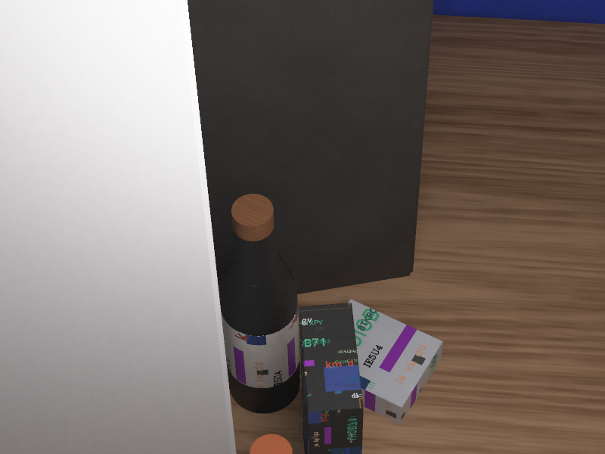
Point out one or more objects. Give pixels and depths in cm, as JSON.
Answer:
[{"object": "bottle", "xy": [259, 312], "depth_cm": 104.6}]

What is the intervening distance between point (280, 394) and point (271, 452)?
6.37 inches

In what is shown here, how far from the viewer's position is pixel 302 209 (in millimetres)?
1141

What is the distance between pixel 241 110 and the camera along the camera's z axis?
1.036m

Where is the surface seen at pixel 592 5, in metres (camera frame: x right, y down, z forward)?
(0.302, -0.230, 1.453)

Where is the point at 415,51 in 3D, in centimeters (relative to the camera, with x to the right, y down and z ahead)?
(8.3, -12.8, 102.3)

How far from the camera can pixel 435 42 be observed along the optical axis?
56.09 inches

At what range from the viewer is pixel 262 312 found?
3.433 feet

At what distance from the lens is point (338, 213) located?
45.40 inches

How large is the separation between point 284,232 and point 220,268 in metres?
0.066

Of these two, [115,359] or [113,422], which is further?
[113,422]

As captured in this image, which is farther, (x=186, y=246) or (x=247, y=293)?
(x=247, y=293)

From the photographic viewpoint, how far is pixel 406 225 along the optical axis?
3.884 feet

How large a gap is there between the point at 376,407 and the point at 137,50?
61.6 cm

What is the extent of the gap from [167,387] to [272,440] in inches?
8.23

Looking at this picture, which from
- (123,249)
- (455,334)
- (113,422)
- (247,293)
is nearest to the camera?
(123,249)

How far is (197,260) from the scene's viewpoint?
0.710 m

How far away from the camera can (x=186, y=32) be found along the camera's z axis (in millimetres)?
595
